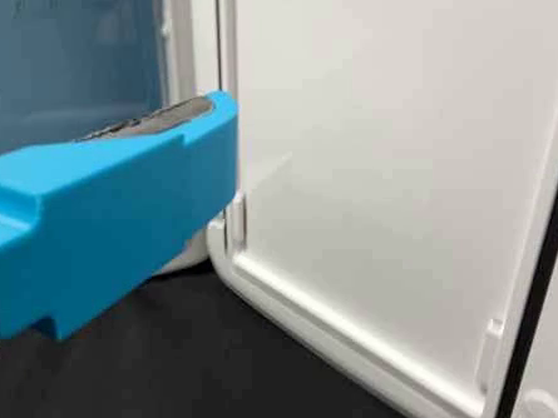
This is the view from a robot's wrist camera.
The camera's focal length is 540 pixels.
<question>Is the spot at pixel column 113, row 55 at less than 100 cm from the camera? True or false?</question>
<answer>true</answer>
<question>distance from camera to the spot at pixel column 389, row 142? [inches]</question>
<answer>10.7 in, roughly.</answer>
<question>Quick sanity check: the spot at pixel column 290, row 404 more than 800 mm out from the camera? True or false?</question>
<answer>false</answer>
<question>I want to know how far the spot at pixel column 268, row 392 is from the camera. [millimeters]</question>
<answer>Estimated at 334 mm.</answer>
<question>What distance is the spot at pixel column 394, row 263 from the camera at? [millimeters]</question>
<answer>It's about 291 mm away.</answer>
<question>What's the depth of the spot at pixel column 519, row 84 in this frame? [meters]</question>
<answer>About 0.218 m.</answer>
